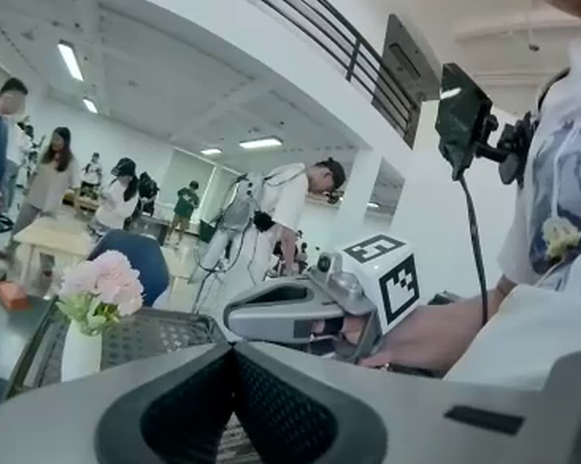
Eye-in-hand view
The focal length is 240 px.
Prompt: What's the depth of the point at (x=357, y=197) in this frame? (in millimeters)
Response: 3030 millimeters

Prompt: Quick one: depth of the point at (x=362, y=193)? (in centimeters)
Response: 301.1 centimeters

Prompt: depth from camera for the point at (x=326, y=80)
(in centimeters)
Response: 226.2 centimeters

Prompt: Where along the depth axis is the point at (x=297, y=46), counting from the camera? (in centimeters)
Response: 196.4 centimeters

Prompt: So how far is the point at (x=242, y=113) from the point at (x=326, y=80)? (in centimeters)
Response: 175.9 centimeters

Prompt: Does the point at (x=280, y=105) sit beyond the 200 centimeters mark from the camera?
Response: Yes

